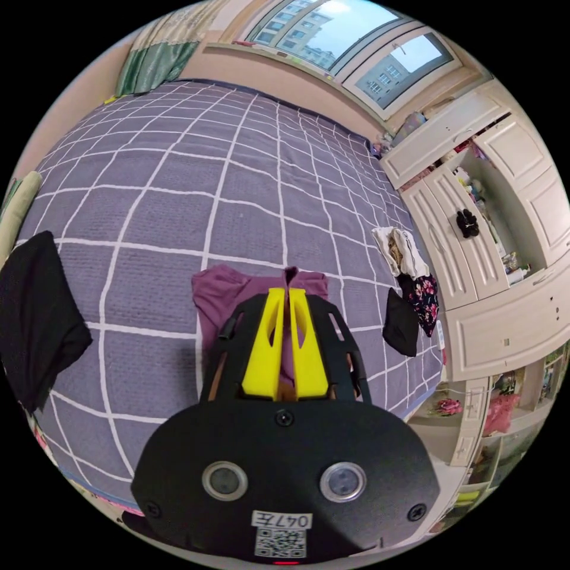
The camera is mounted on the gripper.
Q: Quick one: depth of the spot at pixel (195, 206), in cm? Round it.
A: Around 32 cm.
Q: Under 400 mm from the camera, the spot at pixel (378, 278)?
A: nope
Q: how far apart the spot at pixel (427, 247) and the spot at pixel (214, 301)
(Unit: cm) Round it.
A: Approximately 131 cm.
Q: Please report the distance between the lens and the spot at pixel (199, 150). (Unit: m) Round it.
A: That's 0.36 m.
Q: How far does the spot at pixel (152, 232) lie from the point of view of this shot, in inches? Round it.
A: Its depth is about 10 in.
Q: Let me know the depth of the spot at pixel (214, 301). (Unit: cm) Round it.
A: Roughly 28 cm.
